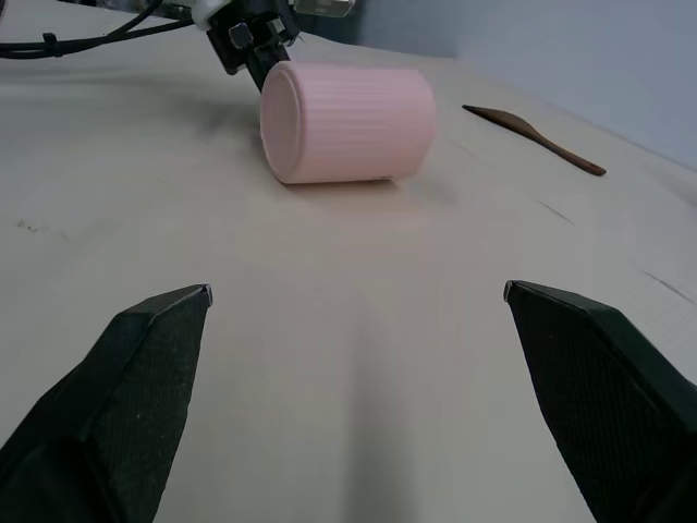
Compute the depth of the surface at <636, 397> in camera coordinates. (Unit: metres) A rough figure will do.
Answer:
0.06 m
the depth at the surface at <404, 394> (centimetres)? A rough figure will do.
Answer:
17 cm
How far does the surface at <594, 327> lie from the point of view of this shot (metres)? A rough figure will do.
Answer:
0.07 m
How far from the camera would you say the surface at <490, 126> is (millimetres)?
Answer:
548 mm
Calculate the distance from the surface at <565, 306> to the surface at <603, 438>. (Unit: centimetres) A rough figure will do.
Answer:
2 cm
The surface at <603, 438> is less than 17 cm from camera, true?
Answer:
yes
